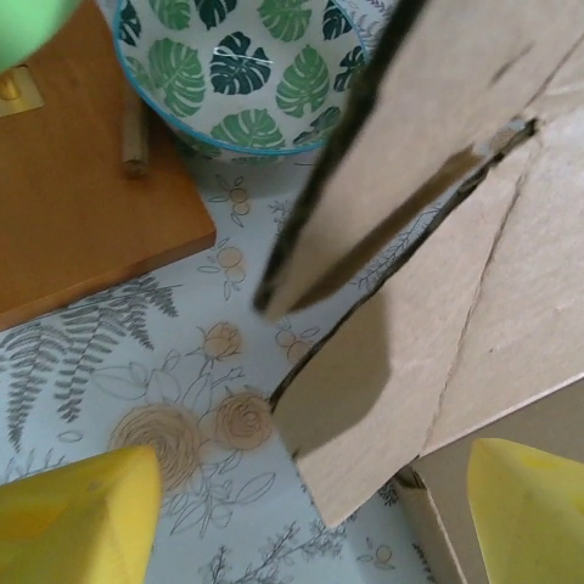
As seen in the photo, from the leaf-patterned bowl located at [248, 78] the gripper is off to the right.
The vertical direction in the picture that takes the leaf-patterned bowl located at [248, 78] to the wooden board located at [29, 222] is down.
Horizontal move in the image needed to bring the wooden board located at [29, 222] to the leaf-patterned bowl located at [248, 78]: right.
